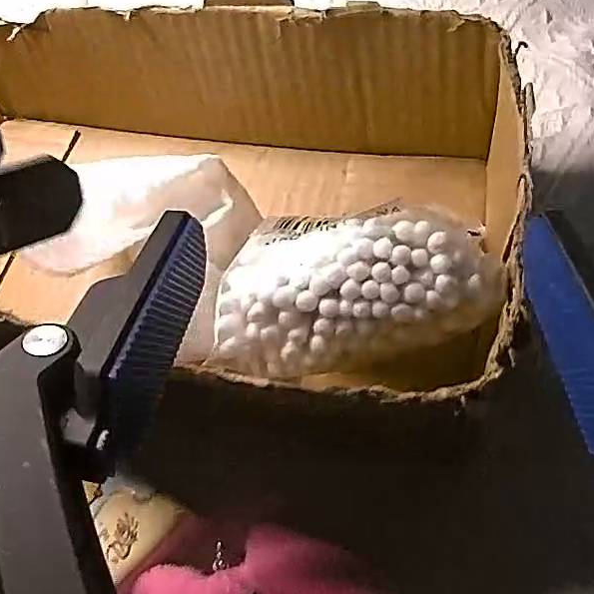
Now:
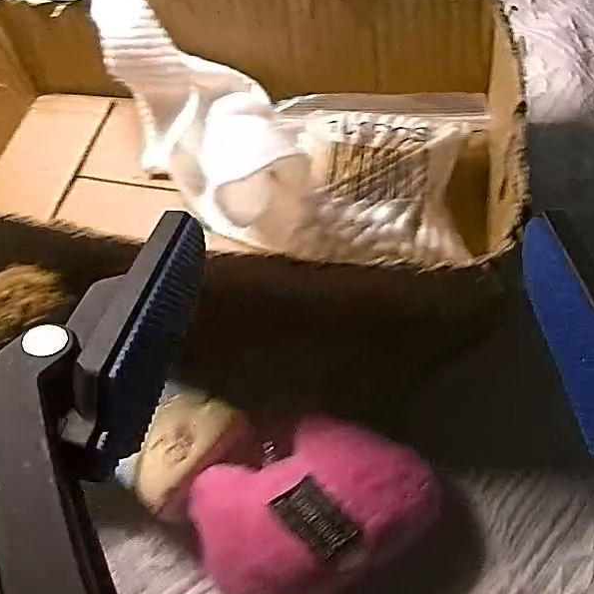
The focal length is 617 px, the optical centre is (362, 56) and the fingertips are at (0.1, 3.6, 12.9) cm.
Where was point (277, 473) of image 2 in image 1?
[225, 583]
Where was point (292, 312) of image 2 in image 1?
[250, 408]
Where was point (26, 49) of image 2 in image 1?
out of view
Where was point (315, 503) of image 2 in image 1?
out of view
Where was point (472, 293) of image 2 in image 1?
[451, 416]
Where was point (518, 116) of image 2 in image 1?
[520, 191]
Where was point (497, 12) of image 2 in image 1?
[502, 49]
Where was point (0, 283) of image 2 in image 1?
out of view
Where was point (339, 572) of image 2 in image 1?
out of view
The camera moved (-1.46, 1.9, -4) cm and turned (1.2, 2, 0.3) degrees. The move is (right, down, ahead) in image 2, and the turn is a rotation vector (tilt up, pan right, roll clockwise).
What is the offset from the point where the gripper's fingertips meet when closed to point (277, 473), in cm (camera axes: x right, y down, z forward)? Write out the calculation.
Match in image 1: (225, 583)
Lens distortion: too large to triangulate
Depth ~ 15.0 cm
Right of the camera ~ -2.5 cm
Down from the camera ~ 12.2 cm
From the fingertips = (right, down, depth) - fingertips = (-2.5, 12.2, 15.0) - (0.1, 3.6, 12.9) = (-2.6, 8.6, 2.1) cm
Is that point where the fingertips would close? no
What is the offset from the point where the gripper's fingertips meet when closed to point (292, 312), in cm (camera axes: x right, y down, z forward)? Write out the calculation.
Match in image 1: (250, 408)
Lens distortion: too large to triangulate
Depth ~ 19.6 cm
Right of the camera ~ -2.4 cm
Down from the camera ~ 8.7 cm
From the fingertips = (right, down, depth) - fingertips = (-2.4, 8.7, 19.6) - (0.1, 3.6, 12.9) = (-2.5, 5.1, 6.7) cm
Is that point where the fingertips would close? no
